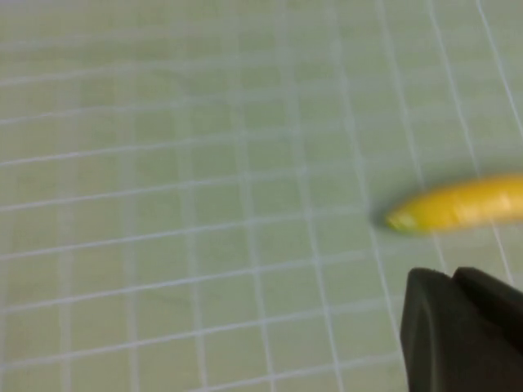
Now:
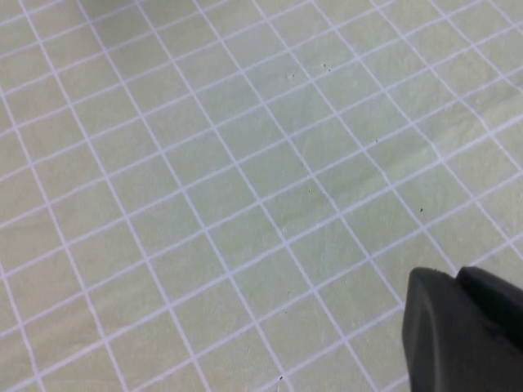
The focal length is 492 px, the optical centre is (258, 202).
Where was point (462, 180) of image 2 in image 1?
out of view
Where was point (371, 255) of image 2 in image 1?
out of view
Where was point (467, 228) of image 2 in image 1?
out of view
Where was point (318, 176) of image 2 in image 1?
hidden
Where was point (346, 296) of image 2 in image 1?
out of view
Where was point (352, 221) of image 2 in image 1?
out of view
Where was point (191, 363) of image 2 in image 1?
out of view
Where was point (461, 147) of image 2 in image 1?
out of view
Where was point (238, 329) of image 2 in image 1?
out of view
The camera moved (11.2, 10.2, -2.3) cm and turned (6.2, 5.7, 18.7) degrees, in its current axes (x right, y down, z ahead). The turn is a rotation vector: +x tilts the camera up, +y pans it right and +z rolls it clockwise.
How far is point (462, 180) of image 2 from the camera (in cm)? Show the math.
Same point in image 1: out of view, so can't triangulate
Depth ≈ 34.3 cm
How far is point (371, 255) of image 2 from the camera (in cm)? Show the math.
Same point in image 1: out of view, so can't triangulate
Depth ≈ 32.7 cm
